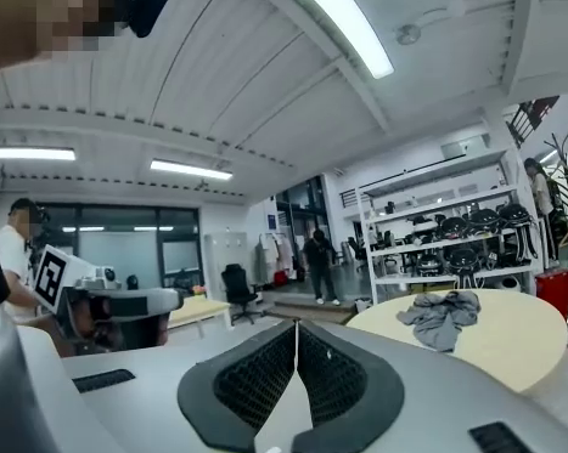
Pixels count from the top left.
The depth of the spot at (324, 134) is 2.63 metres.
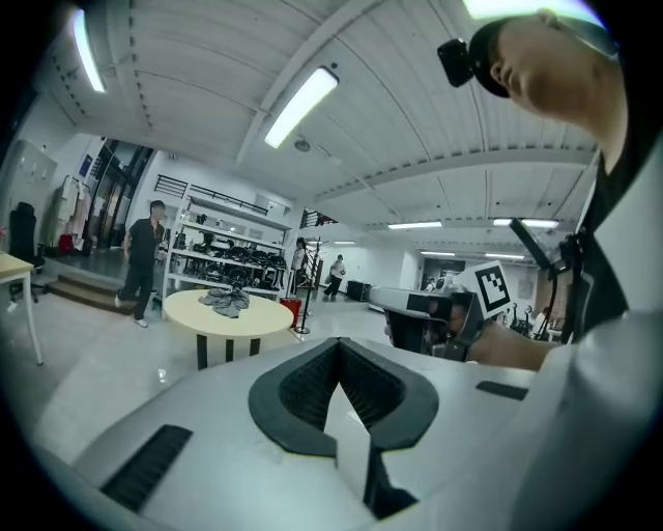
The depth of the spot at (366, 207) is 3.72 metres.
